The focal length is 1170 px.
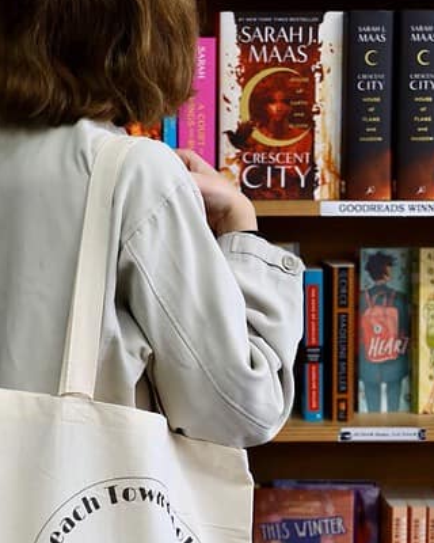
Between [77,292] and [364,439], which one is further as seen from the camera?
[364,439]

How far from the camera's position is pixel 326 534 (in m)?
2.16

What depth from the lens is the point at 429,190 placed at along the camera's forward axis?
2.07 meters

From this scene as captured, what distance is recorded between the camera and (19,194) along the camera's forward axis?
46.0 inches

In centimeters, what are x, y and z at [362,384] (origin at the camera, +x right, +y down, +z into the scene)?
(27, 21, 216)

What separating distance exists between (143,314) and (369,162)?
38.6 inches

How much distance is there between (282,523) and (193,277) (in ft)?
3.66

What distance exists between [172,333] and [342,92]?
3.34ft

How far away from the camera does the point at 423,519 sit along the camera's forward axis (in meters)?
2.14

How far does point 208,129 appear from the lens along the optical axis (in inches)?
81.2

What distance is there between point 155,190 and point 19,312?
0.60 ft

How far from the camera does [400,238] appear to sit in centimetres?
236

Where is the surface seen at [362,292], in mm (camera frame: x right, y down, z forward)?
(266, 39, 2156)

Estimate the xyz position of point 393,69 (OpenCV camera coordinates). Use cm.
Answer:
(31, -35, 206)

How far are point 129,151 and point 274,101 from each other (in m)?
0.95

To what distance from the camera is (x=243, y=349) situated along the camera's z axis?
118 centimetres

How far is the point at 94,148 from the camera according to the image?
1161 mm

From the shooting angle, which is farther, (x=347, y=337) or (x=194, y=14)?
(x=347, y=337)

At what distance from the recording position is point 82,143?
3.83 feet

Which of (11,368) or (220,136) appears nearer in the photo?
(11,368)

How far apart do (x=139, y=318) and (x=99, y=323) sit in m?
0.06
